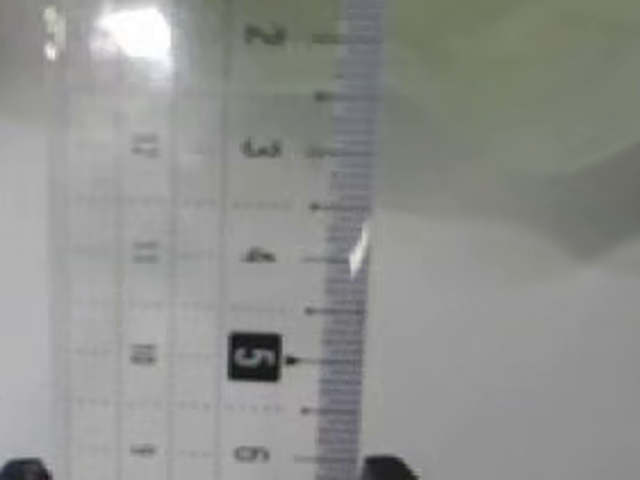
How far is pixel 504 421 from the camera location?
27.0cm

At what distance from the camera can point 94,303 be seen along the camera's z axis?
0.359 ft

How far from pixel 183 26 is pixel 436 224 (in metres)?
0.180

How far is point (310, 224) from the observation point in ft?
0.350

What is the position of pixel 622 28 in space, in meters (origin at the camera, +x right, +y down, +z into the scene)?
(0.076, -0.053, 0.293)

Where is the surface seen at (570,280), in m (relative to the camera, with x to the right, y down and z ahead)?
(0.060, 0.010, 0.279)

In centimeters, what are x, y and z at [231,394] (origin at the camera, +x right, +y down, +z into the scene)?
(-0.9, 1.5, 10.9)

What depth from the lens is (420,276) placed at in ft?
0.903

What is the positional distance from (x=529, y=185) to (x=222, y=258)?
18.7 centimetres

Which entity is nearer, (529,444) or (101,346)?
(101,346)

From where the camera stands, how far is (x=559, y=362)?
0.274m

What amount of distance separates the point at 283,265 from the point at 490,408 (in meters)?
0.173

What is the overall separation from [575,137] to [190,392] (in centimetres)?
19.8

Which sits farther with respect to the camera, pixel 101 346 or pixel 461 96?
pixel 461 96

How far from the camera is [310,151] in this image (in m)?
0.106

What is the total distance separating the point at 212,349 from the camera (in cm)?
10.8

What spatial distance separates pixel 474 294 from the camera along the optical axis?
0.276m

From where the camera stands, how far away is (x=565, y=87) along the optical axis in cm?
28.9
